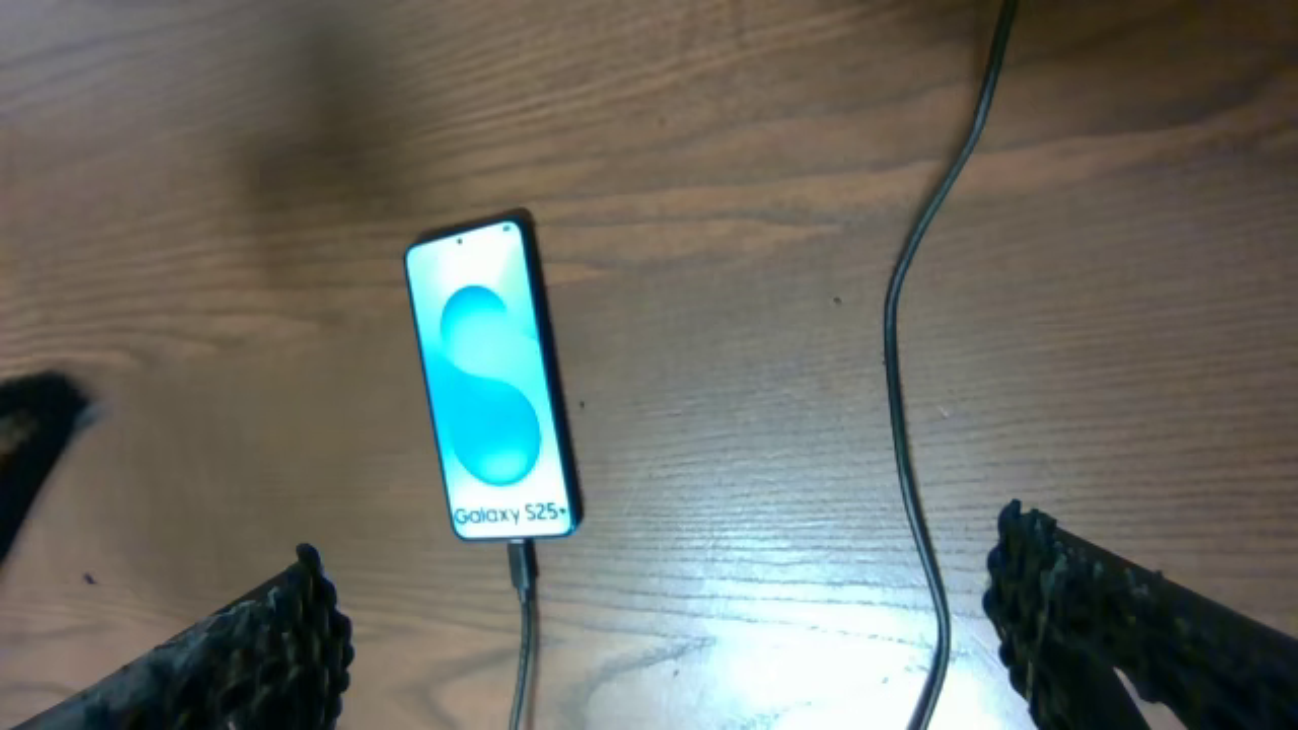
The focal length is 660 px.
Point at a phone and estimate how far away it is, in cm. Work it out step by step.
Pixel: (475, 282)
Edge pixels: (465, 223), (519, 537)
Size in the image = √((519 - 465)² + (537 - 223)²) = 319 px
Real size ≈ 15.9 cm
Depth = focal length · real size / size in the image = 660 · 15.9 / 319 = 32.9 cm
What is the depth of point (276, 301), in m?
0.387
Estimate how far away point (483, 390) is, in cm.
33.2
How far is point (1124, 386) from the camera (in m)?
0.242
